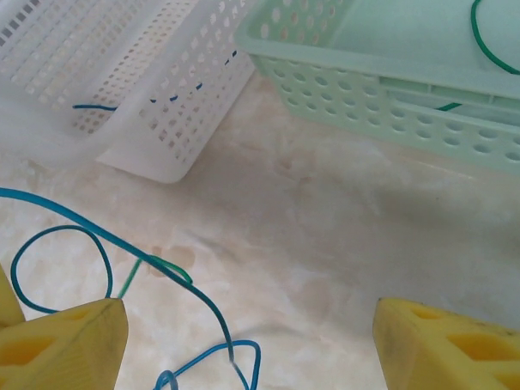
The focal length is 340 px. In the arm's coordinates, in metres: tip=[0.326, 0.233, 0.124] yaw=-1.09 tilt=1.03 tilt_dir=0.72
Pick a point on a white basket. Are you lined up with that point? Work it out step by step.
White basket: at (142, 46)
Where the gripper would land if lowered straight down: (326, 349)
Gap right in the picture ≈ -0.165 m
Gap up in the picture ≈ 0.313 m
Picture right, in the arm's axes = (cos(yaw), sin(yaw)) = (cos(-1.09), sin(-1.09)) = (0.462, -0.887)
Picture up, in the arm's axes = (-sin(yaw), cos(yaw)) = (0.887, 0.462)
Move = gap right × picture right + gap up × picture up = -0.165 × (0.462, -0.887) + 0.313 × (0.887, 0.462) = (0.201, 0.291) m
Goal = tip + move = (0.326, 0.233) + (0.201, 0.291) = (0.527, 0.524) m
Distance to move = √(0.201² + 0.291²) = 0.354 m
Lined up (within 0.02 m)? 0.354 ≥ 0.02, so no
